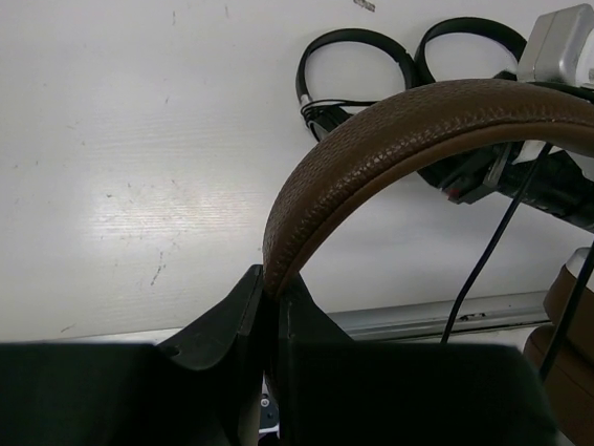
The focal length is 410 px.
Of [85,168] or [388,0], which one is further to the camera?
[388,0]

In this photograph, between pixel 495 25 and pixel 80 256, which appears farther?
pixel 495 25

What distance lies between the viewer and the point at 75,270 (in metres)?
0.469

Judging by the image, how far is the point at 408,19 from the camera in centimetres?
53.1

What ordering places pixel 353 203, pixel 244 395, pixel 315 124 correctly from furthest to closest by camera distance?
pixel 315 124
pixel 353 203
pixel 244 395

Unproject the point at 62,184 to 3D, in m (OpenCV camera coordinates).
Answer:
(-0.272, -0.045, 0.471)

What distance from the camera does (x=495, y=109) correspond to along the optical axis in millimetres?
101

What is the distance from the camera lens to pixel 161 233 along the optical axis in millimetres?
482

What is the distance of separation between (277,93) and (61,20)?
26.7 centimetres

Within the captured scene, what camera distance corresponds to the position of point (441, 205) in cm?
52.5

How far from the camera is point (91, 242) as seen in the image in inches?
18.60

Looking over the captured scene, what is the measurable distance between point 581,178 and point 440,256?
10.13 inches

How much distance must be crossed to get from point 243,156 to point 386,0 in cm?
27.3

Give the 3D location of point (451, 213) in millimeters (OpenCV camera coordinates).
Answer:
(196, -12, 526)

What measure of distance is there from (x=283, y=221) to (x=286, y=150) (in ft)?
1.321

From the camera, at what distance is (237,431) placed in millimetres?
65

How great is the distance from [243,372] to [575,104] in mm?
105

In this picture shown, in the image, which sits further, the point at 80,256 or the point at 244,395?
the point at 80,256

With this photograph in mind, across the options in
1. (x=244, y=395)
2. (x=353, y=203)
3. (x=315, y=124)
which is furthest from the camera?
(x=315, y=124)

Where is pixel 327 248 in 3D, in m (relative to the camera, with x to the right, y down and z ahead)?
(0.037, 0.031, 0.506)

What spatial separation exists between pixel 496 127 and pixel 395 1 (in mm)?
508

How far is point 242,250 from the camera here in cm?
49.3

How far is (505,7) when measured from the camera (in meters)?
0.548
